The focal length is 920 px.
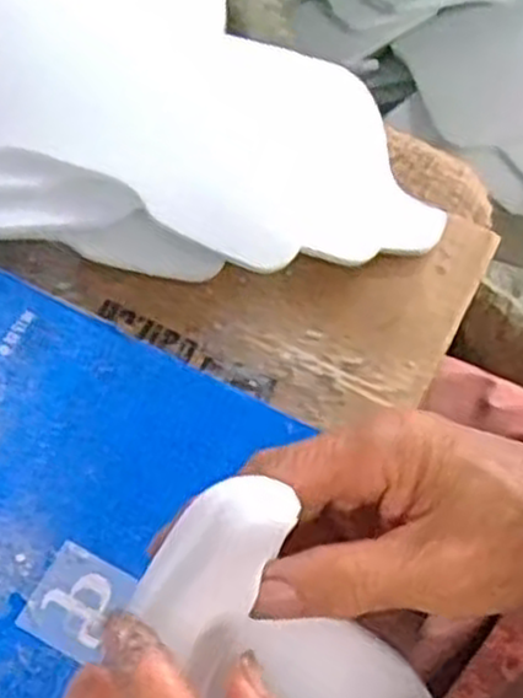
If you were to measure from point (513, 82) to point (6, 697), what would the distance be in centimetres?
60.5

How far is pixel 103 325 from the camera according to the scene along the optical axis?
1.582 feet

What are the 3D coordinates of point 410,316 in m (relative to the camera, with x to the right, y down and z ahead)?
(0.078, -0.016, 0.492)

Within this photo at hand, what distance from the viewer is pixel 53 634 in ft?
1.382

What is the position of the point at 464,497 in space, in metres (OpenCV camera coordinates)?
(0.065, 0.047, 0.295)

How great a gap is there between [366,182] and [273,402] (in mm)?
138

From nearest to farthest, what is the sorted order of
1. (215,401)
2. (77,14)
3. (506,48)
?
(215,401), (77,14), (506,48)

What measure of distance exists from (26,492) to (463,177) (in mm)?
298

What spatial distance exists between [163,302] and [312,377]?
89 millimetres

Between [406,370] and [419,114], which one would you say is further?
[419,114]

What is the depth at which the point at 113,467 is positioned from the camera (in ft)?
1.500

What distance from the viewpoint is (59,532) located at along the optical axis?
17.37 inches

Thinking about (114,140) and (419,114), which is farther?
(419,114)

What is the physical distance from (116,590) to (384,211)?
0.246 meters

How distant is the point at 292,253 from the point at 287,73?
0.127m

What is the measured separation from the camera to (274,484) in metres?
0.285

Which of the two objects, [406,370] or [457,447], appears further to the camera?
[406,370]

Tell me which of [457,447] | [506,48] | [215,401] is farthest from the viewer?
[506,48]

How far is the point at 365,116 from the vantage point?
542 millimetres

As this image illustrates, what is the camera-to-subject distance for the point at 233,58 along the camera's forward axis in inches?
21.38

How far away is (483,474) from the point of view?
0.974 feet

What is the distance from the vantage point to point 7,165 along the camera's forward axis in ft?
1.603

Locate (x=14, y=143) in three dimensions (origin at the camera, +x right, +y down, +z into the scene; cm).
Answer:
(-13.0, -10.7, 48.7)
